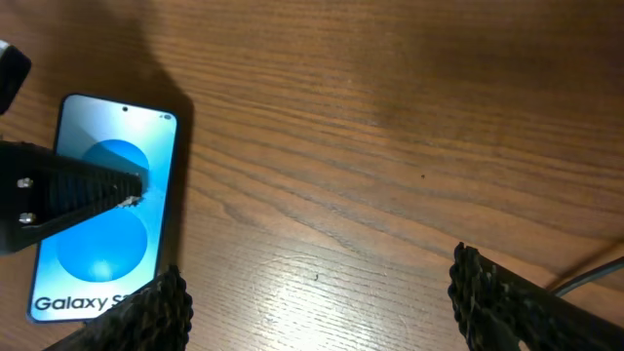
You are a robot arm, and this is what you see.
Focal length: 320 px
Looking at this photo, is the spot at 150,72 farther from the camera than the spot at 622,215?
Answer:
Yes
Find out if the spot at 454,199 is farther than 20 inches from the camera
Answer:
No
Quick check: how far is the spot at 316,237 from the spot at 228,42 (inches)?
Answer:
Estimated: 6.4 inches.
How much more remote from the camera is the spot at 210,76 than the spot at 599,229 (inches)?
Answer:
It's 2.6 inches deeper.
